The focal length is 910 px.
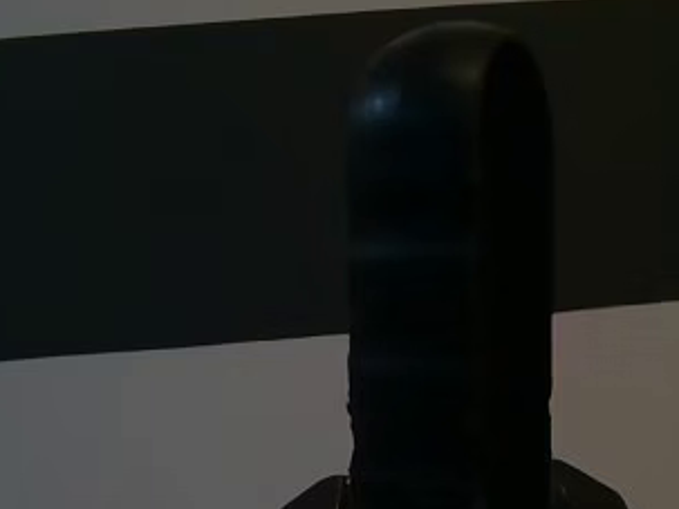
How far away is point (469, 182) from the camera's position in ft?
0.218

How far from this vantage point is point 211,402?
0.505m

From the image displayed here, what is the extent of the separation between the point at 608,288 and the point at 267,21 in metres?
0.244

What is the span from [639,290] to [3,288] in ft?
1.172

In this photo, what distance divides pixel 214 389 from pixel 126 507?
81mm

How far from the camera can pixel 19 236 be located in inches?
20.11

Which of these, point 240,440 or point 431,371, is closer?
point 431,371

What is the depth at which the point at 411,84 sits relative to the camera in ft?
0.222

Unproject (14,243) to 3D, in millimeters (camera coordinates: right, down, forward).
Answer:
(-179, -6, 510)

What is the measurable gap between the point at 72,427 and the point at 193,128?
0.586ft

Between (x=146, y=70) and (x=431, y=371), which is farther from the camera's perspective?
(x=146, y=70)

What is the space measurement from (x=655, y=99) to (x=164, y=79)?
27.8 cm

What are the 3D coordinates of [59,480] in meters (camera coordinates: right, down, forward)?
(-0.155, 0.125, 0.499)

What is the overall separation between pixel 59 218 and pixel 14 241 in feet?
0.091

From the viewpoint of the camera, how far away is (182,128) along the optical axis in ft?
1.700

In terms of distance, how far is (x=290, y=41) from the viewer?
52.4 centimetres

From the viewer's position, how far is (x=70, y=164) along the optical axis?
0.514m

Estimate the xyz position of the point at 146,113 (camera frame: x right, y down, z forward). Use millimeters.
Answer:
(-107, -78, 518)

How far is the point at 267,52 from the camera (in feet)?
1.718

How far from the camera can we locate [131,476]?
0.499m

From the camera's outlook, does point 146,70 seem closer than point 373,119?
No
